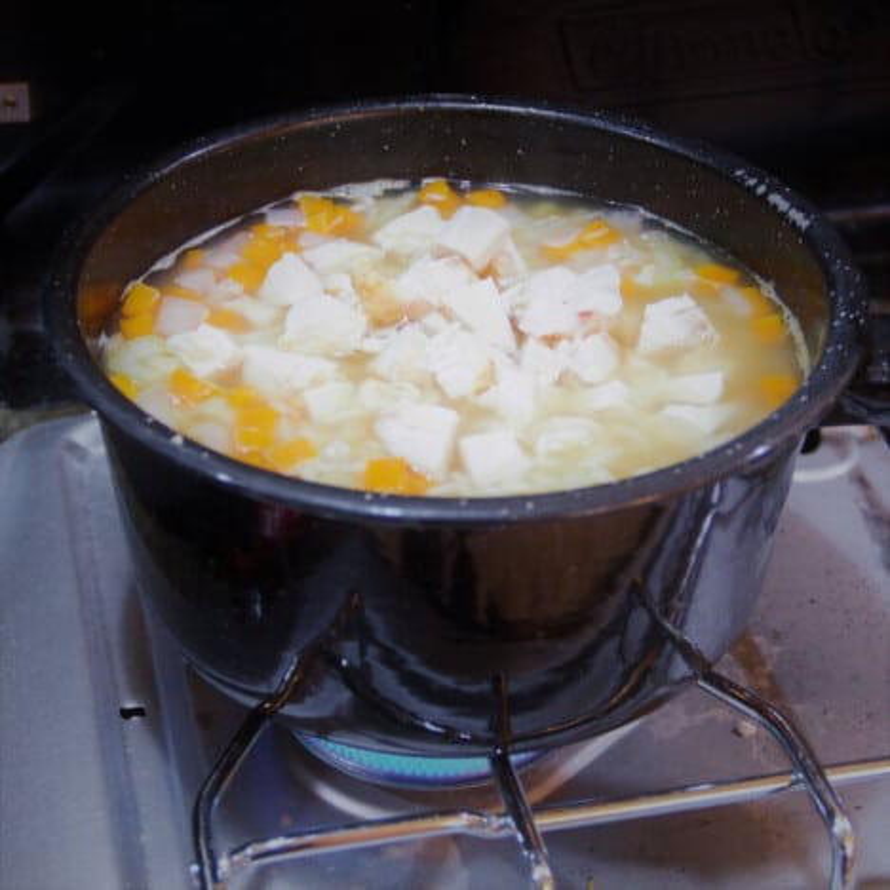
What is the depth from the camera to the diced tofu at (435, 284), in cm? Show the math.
Opposite edges: (395, 280), (476, 280)
Actual size across the line of sight ~ 2.2 cm
Size in the image = 476 - 395 = 81 px
Focal length ~ 1770 px
Distance from the camera = focal length * actual size / size in the image = 1770 * 2.2 / 81 = 48.1 cm
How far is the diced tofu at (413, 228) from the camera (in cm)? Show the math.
Opposite edges: (381, 248), (443, 218)
Actual size across the line of sight ~ 2.0 cm
Size in the image = sqrt((443 - 381)**2 + (248 - 218)**2) = 69 px
Distance from the camera = focal length * actual size / size in the image = 1770 * 2.0 / 69 = 51.3 cm
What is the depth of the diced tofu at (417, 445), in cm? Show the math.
Opposite edges: (375, 428), (457, 428)
Actual size across the line of sight ~ 2.0 cm
Size in the image = 457 - 375 = 82 px
Distance from the camera = focal length * actual size / size in the image = 1770 * 2.0 / 82 = 43.2 cm
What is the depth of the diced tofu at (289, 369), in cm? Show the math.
Opposite edges: (243, 359), (334, 379)
Actual size across the line of sight ~ 2.4 cm
Size in the image = sqrt((334 - 243)**2 + (379 - 359)**2) = 93 px
Distance from the camera = focal length * actual size / size in the image = 1770 * 2.4 / 93 = 45.7 cm
